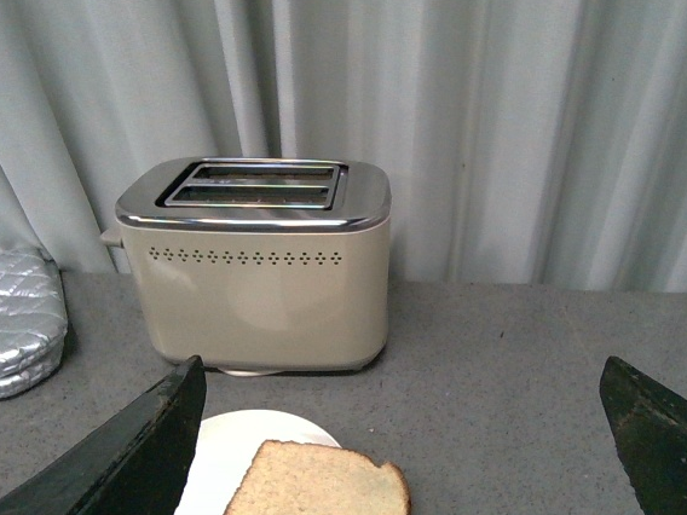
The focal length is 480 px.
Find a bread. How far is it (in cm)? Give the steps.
Pixel: (302, 493)
Opposite edges: (236, 492), (408, 492)
Apparent size = 408 - 236 = 172 px
Actual size ~ 13.2 cm
Distance from the camera = focal length * actual size / apparent size = 480 * 13.2 / 172 = 36.8 cm
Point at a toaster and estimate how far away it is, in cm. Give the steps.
Pixel: (258, 255)
Opposite edges: (130, 263), (387, 268)
Apparent size = sqrt((387 - 130)**2 + (268 - 263)**2) = 257 px
Actual size ~ 23.6 cm
Distance from the camera = focal length * actual size / apparent size = 480 * 23.6 / 257 = 44.1 cm
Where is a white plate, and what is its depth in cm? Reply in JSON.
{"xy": [230, 437], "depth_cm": 42.6}
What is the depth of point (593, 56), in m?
0.541
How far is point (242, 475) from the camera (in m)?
0.399
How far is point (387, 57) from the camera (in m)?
0.543
